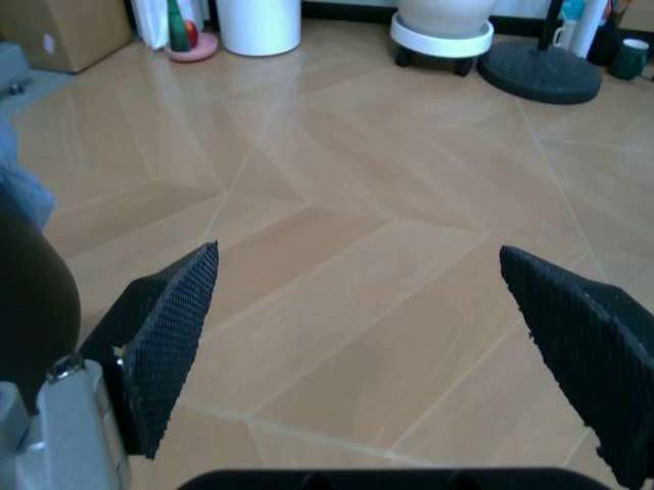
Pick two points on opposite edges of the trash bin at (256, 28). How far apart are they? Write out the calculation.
Physical size ≈ 32.7 cm
Endpoints: (220, 28), (299, 28)
Size in pixels = 299 - 220 = 79 px
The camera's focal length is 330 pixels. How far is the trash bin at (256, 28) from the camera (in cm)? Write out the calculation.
Depth = focal length · physical size / size in pixels = 330 · 32.7 / 79 = 136.6 cm
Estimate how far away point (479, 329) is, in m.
0.56
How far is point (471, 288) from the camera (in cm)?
61.2
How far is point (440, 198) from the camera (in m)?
0.78
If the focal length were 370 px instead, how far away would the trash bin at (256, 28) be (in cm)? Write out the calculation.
Depth = focal length · physical size / size in pixels = 370 · 32.7 / 79 = 153.2 cm
